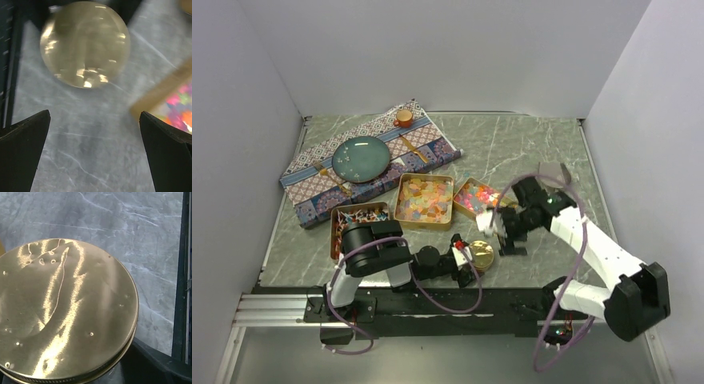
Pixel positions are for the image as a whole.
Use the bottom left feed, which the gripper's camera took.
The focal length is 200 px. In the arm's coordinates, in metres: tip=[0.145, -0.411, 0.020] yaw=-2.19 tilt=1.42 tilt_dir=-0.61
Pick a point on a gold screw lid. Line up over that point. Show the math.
Gold screw lid: pixel (55, 311)
Where the gripper would land: (64, 335)
Gap right in the picture ~ 0.002 m
Gap up in the picture ~ -0.016 m, after correcting for the viewing angle (in raw pixels, the point is above the landing spot)
Picture right, in the arm's axes = (cos(yaw), sin(yaw)) = (cos(-2.19), sin(-2.19)) = (-0.580, -0.814)
Picture up, in the arm's axes = (-sin(yaw), cos(yaw)) = (0.814, -0.580)
Move = gap right * picture right + gap up * picture up = 0.002 * (-0.580, -0.814) + (-0.016) * (0.814, -0.580) = (-0.014, 0.008) m
Goal = tip + move = (0.145, -0.411) + (-0.014, 0.008) = (0.131, -0.403) m
Distance to move = sqrt((-0.014)**2 + 0.008**2) = 0.016 m
Already lined up (within 0.02 m)? 0.016 < 0.02, so yes
